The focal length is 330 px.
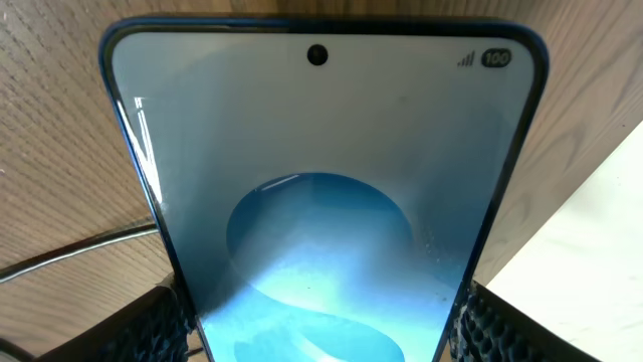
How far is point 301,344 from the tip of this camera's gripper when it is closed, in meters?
0.020

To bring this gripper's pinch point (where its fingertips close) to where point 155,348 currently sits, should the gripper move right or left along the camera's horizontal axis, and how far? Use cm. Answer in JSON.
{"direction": "left", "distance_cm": 4.1}

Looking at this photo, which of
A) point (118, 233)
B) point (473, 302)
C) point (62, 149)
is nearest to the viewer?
point (473, 302)

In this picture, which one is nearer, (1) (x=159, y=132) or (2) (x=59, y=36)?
(1) (x=159, y=132)

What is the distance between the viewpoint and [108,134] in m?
0.120

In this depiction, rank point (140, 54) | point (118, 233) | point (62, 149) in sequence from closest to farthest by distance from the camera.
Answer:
point (140, 54) → point (62, 149) → point (118, 233)

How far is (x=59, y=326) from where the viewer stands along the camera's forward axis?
210 mm

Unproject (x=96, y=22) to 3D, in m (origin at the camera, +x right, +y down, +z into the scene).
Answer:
(-0.065, -0.046, 0.093)

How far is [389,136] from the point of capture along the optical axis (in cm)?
6.6

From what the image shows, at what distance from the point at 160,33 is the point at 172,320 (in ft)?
0.231

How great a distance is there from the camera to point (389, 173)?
0.070 meters

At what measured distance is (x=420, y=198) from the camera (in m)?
0.073

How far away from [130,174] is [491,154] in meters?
0.137

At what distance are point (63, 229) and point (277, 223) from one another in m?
0.129

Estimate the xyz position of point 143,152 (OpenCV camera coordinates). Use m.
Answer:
(-0.040, -0.006, 0.071)

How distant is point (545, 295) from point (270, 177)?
0.650 meters

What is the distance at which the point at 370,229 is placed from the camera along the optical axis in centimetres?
7.8

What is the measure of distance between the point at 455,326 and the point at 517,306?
27.21 inches

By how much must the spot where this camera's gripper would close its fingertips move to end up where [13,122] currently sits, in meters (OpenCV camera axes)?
(-0.100, -0.053, 0.010)

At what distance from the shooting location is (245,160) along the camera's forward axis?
7.0 cm

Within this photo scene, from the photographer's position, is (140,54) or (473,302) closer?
(140,54)

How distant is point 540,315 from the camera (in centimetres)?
58.8

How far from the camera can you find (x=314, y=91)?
0.062 m

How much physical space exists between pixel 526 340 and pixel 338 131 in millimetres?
56

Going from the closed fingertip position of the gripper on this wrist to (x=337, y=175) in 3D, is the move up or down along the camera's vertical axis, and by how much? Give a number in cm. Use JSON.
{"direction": "up", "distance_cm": 3.5}

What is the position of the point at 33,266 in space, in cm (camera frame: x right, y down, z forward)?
(-14.2, 4.2, 15.8)

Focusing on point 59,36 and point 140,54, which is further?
point 59,36
